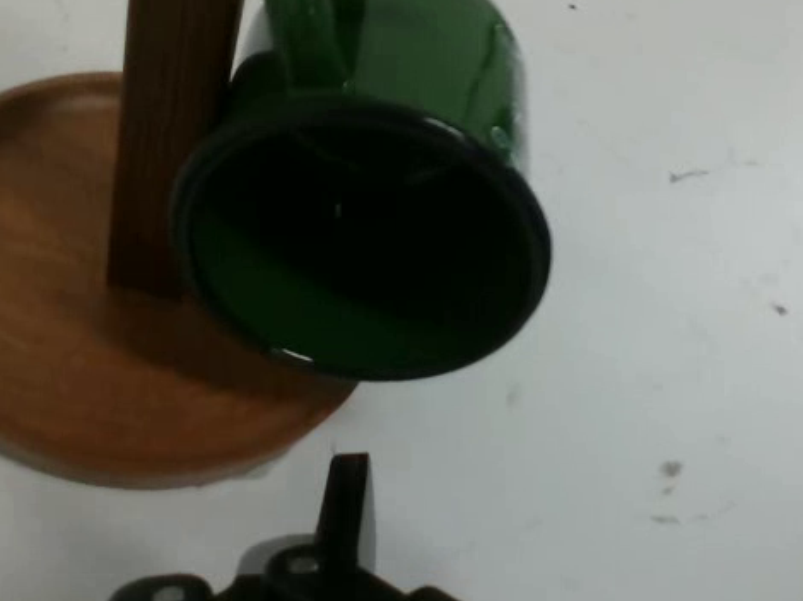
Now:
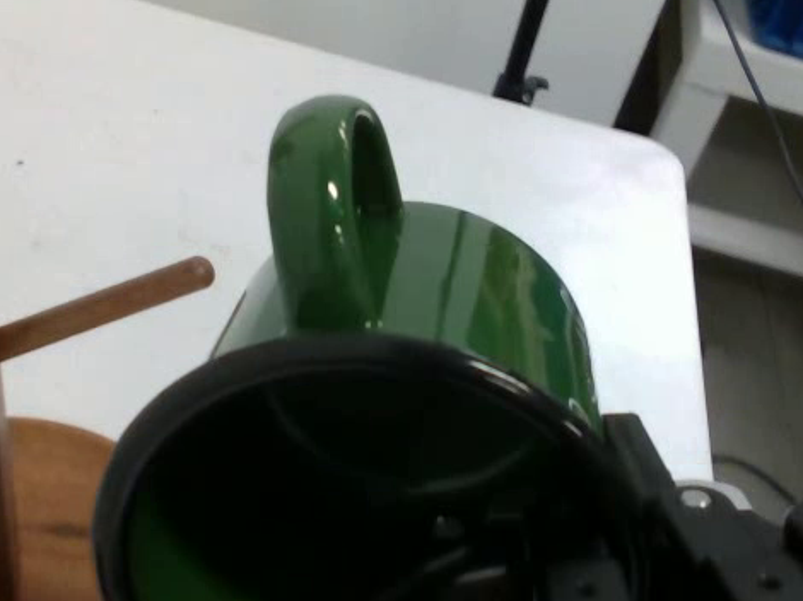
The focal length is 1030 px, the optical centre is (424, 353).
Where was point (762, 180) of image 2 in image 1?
out of view
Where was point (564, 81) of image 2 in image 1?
out of view
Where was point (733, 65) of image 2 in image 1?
out of view
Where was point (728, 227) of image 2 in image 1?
out of view
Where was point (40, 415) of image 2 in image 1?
hidden
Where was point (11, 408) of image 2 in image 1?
hidden
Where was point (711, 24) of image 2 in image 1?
out of view
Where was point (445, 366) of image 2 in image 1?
moved
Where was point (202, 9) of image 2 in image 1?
out of view
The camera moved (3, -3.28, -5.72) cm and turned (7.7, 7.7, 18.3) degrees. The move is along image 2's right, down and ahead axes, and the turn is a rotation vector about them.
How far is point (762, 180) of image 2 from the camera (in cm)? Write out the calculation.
Match in image 1: out of view, so can't triangulate
Depth ~ 144.7 cm
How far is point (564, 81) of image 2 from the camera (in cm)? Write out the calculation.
Match in image 1: out of view, so can't triangulate
Depth ~ 112.4 cm
